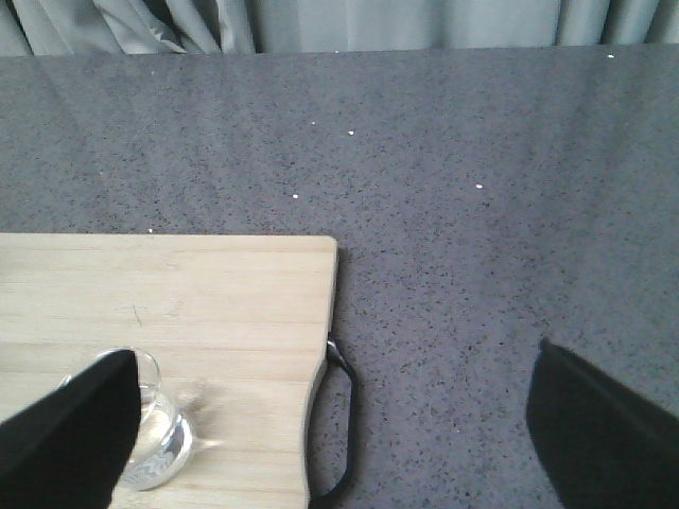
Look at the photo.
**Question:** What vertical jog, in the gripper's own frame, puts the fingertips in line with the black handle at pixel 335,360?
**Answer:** 4.2 inches down

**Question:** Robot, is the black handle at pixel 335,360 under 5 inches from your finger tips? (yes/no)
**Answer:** no

